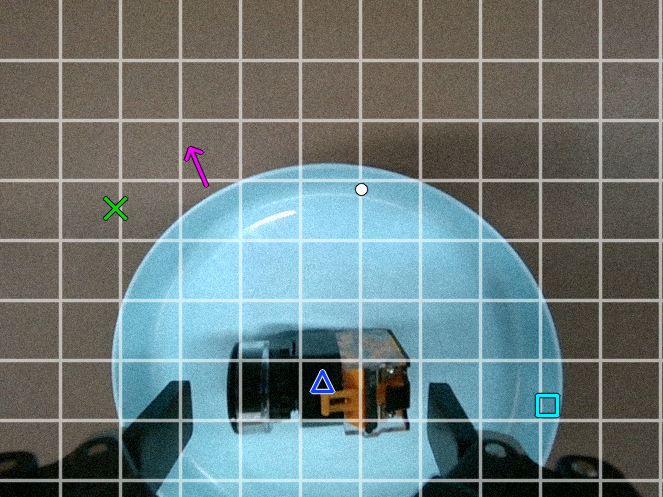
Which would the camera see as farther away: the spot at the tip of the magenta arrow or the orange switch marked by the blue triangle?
the spot at the tip of the magenta arrow

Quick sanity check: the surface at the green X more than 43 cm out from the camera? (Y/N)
N

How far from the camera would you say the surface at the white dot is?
around 15.6 cm

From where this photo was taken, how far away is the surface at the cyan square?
around 16.0 cm

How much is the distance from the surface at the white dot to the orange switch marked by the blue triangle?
around 7.4 cm

